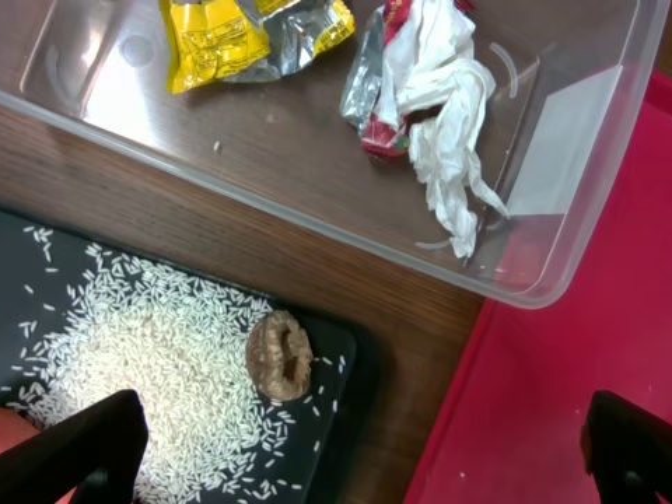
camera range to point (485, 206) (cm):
28.6
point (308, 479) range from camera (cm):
28.5
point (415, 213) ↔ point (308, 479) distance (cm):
18.1
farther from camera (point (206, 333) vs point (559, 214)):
point (206, 333)
